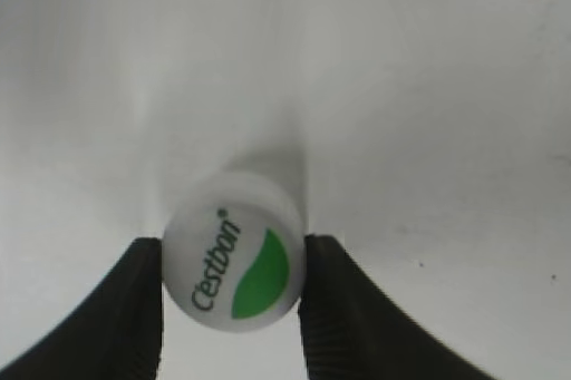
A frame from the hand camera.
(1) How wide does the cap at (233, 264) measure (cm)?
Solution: 3.0
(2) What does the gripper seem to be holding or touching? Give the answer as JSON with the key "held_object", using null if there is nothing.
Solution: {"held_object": "white round cap"}
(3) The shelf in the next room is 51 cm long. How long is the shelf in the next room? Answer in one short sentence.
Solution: The shelf in the next room is 51 cm long.
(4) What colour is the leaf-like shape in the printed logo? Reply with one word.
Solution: Green
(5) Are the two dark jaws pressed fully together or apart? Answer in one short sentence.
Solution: The two jaws are apart.
